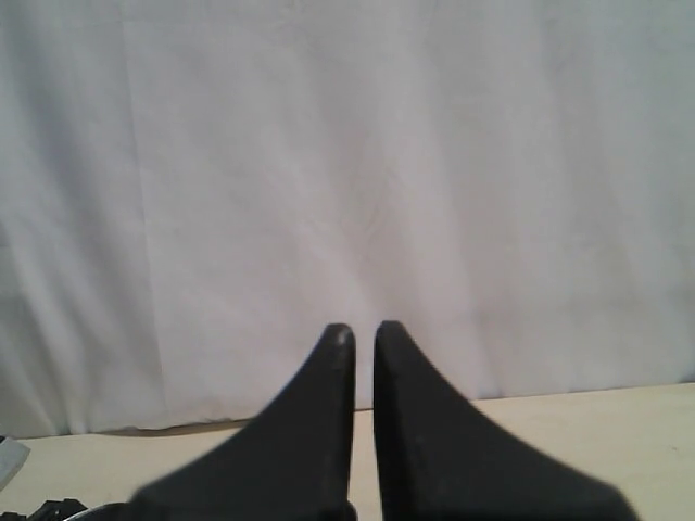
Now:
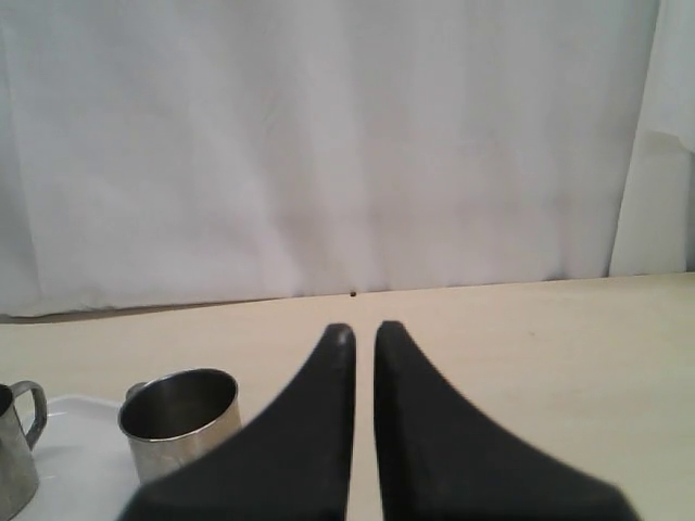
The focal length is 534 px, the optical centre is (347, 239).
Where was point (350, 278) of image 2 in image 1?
[459, 384]
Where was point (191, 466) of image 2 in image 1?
on the gripper
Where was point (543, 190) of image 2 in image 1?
[663, 284]
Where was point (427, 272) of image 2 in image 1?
[542, 377]
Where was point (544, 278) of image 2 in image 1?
[678, 380]
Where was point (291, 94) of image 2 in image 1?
[389, 207]
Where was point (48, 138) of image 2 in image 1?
[176, 262]
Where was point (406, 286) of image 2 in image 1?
[520, 391]
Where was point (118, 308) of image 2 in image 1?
[234, 420]
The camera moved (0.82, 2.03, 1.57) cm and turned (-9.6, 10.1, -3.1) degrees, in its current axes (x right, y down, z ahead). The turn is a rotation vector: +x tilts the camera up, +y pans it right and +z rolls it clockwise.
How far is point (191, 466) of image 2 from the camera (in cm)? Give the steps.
In image 1: it moves with the camera, so can't triangulate
Depth ≈ 6.2 cm
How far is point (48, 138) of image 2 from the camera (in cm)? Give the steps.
In image 1: (176, 262)
Lens distortion: small
Without the rotation = (176, 262) rotated by (9.6, -10.1, 3.1) degrees = (64, 157)
Shift in y = 157 − 138 = 19 px
Pixels from centre = 157 − 239 = -82 px
Depth = (focal length × move down − pixels from centre × move ahead) / shift = (534 × 2.03 − (-82) × 1.57) / 19 = (1084.02 − (-128.74)) / 19 = 1212.76 / 19 = 63.8 cm
